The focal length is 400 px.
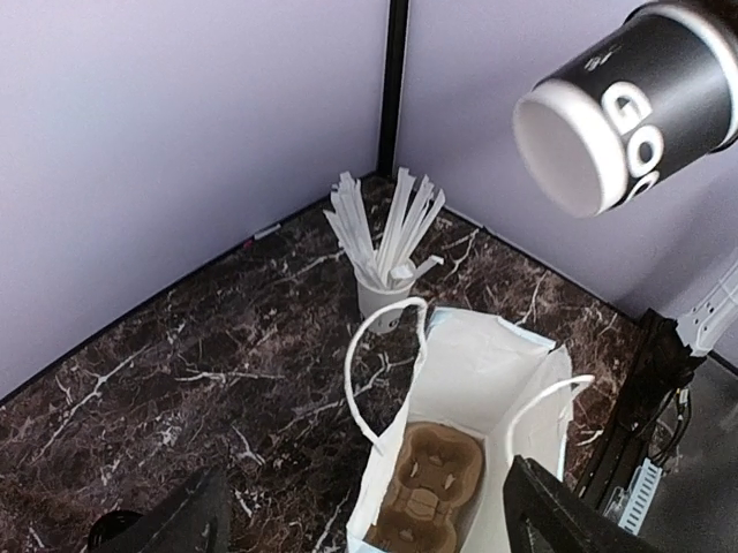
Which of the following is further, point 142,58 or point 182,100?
point 182,100

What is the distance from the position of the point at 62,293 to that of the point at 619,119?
711 millimetres

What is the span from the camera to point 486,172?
2.704 feet

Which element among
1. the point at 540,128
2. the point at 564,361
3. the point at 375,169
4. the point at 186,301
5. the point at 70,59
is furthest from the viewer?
the point at 375,169

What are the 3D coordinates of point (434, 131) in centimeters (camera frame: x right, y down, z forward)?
(17.3, -33.8, 86.3)

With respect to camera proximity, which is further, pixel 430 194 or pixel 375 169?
pixel 375 169

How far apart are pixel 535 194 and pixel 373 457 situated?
27.71 inches

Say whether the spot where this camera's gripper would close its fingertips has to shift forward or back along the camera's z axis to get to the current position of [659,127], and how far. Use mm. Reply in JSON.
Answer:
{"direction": "forward", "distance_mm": 26}

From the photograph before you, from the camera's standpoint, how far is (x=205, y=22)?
48.0 centimetres

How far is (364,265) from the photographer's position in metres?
0.53

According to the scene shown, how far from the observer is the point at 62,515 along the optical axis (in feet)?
1.19

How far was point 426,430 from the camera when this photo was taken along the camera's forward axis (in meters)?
0.46

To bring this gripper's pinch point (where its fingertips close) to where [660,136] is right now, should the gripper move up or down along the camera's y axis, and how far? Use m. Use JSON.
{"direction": "up", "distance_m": 0.111}

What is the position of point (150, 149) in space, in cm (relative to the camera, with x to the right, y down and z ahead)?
(-32.3, -20.0, 53.3)

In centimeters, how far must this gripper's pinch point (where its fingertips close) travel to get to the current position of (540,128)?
14.8

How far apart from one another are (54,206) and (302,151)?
0.49 m

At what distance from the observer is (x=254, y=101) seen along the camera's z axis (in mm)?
633

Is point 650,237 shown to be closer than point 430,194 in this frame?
No

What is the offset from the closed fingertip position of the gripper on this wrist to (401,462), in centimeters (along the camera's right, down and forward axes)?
(4.9, 16.7, 34.6)

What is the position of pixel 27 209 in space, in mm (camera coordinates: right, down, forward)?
(-468, -97, 415)

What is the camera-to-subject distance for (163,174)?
22.58 inches

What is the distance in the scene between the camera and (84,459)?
428 mm

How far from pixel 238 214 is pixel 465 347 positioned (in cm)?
55.2

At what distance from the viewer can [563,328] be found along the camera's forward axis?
2.084 feet

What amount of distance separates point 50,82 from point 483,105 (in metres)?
0.77

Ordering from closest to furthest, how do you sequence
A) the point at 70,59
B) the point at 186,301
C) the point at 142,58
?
1. the point at 70,59
2. the point at 142,58
3. the point at 186,301

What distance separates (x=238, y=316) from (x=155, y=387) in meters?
0.18
